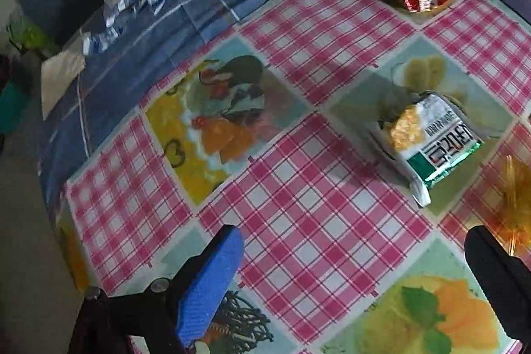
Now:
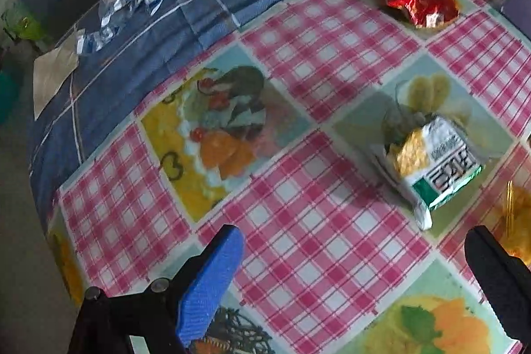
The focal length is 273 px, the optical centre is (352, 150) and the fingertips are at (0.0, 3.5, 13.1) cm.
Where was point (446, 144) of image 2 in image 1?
[442, 120]
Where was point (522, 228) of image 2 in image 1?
[524, 206]
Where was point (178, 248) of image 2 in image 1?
[180, 232]
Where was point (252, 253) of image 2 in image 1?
[251, 234]
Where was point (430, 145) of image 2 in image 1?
[425, 121]
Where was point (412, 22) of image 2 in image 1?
[406, 7]
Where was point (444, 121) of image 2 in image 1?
[438, 98]
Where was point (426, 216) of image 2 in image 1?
[423, 192]
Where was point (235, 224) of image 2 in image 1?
[234, 207]
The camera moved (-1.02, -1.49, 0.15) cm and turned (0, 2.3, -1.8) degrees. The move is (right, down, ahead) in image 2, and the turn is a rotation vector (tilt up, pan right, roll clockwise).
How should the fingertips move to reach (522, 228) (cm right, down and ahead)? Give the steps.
Same point in image 1: (524, 206)
Lens distortion: too large to triangulate
Estimated depth ~ 15.8 cm
Right of the camera ~ 11.8 cm
Down from the camera ~ 5.5 cm
From the fingertips = (right, down, depth) - fingertips = (11.8, 5.5, 15.8) - (0.0, 3.5, 13.1) = (11.8, 2.0, 2.7) cm
Would closing now pinch that exact spot? no
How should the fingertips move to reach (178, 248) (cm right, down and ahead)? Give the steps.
Same point in image 1: (180, 232)
Lens distortion: too large to triangulate
Estimated depth ~ 16.1 cm
Right of the camera ~ -12.7 cm
Down from the camera ~ 7.2 cm
From the fingertips = (right, down, depth) - fingertips = (-12.7, 7.2, 16.1) - (0.0, 3.5, 13.1) = (-12.7, 3.7, 3.0) cm
Would closing now pinch that exact spot? no
